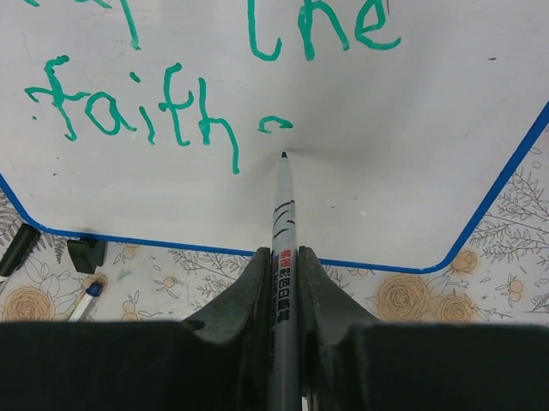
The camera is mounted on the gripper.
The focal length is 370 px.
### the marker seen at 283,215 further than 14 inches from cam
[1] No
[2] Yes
1

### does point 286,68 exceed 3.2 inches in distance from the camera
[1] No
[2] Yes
2

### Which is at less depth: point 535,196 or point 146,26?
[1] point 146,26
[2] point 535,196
1

